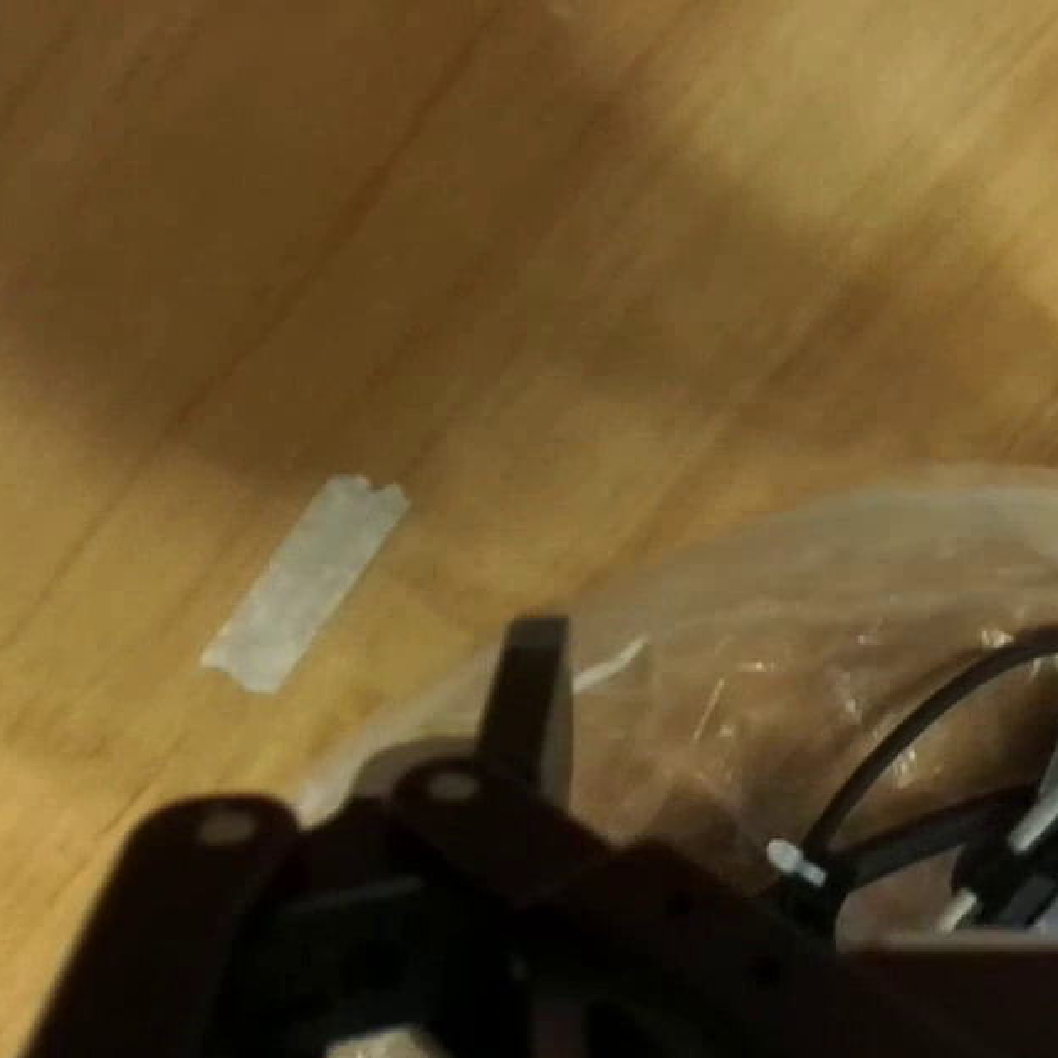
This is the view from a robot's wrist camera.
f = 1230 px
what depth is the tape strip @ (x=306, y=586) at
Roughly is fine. 20 cm
